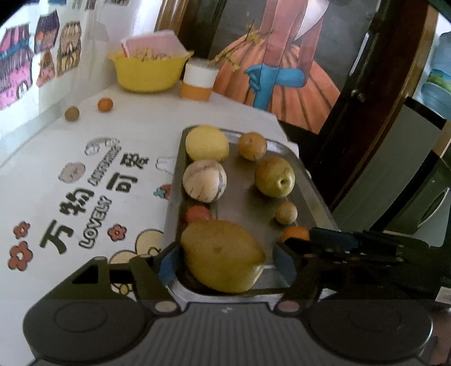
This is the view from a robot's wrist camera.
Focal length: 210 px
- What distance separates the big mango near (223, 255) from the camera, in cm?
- 13 centimetres
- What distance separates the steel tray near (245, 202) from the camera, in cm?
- 26 centimetres
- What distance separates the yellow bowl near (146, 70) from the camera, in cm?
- 37 centimetres
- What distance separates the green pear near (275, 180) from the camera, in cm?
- 24 centimetres
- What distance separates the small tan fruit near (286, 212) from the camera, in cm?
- 23 centimetres
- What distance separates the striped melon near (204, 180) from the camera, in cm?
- 21 centimetres
